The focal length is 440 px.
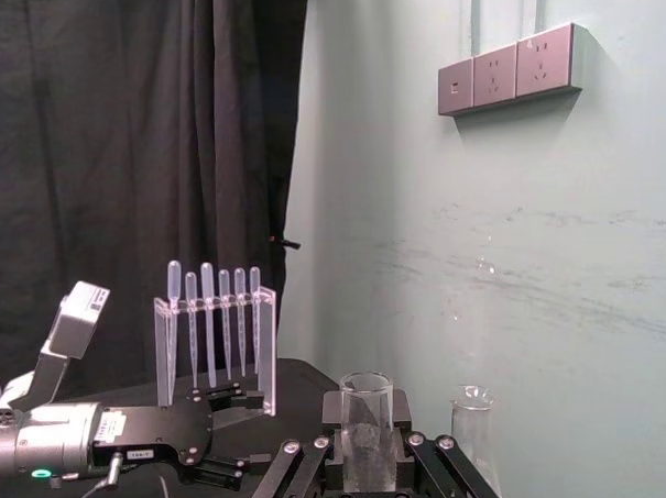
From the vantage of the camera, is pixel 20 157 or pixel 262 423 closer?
pixel 262 423

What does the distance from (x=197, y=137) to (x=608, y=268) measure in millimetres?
884

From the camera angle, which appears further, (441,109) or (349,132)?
(349,132)

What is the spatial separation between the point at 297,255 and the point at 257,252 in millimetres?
511

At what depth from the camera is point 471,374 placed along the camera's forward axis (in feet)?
2.821

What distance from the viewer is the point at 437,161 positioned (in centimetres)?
92.2

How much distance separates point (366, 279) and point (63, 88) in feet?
2.965

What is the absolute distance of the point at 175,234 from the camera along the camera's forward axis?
1131 millimetres

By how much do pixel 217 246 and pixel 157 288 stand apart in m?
0.298

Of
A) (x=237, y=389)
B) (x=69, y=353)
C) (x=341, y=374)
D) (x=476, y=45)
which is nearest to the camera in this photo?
(x=69, y=353)

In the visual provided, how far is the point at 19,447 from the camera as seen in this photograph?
13.56 inches

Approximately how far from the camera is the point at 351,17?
1175 mm

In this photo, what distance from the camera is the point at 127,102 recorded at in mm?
1133

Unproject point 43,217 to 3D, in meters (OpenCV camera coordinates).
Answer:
(-0.736, -0.081, 1.103)

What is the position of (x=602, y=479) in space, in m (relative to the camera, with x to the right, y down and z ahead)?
(0.409, 0.351, 0.643)

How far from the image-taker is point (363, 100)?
114.5 cm

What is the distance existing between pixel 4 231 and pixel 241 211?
0.628 metres

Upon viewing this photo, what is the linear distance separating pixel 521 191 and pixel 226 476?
638 mm

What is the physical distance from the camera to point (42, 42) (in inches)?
41.44

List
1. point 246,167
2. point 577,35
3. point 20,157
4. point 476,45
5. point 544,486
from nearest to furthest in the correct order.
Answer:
point 577,35 < point 544,486 < point 476,45 < point 246,167 < point 20,157

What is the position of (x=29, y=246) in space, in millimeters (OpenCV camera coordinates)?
(-772, -5, 1102)

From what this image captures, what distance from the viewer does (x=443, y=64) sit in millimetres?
897

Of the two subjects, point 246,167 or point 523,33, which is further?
point 246,167
